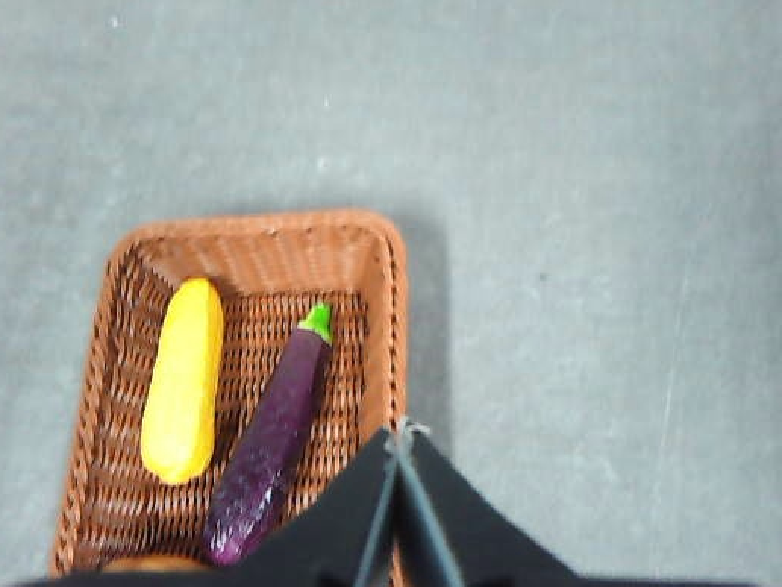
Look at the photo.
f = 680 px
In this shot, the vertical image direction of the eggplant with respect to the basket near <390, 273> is down.
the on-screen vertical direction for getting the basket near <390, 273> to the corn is down
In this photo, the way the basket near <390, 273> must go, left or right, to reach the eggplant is left.
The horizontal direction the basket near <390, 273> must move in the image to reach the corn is left.
